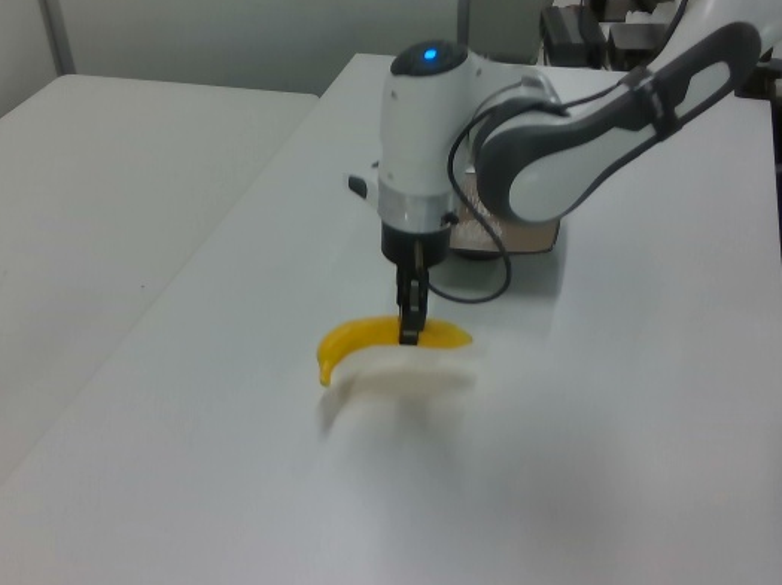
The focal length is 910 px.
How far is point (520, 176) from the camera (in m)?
0.788
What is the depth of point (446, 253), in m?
0.973
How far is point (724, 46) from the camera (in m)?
0.751
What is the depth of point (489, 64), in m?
0.847
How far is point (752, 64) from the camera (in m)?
0.769
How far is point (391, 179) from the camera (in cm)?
90.0
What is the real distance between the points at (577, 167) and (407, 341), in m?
0.333
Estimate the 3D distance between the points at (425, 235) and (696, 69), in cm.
30.0
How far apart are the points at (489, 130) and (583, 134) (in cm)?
8.9
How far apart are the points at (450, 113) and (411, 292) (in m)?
0.216
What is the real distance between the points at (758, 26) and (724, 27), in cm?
3.5
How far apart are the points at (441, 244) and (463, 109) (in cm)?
16.2
